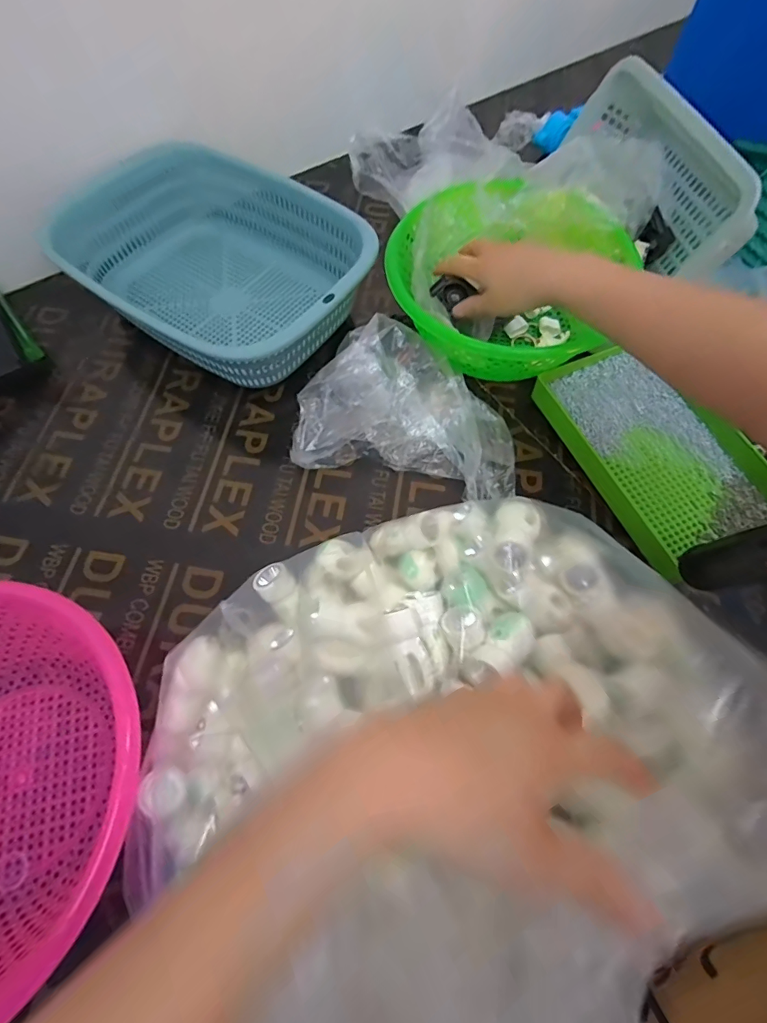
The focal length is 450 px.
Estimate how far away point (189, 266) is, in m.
0.478
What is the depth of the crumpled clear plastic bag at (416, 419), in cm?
45.3
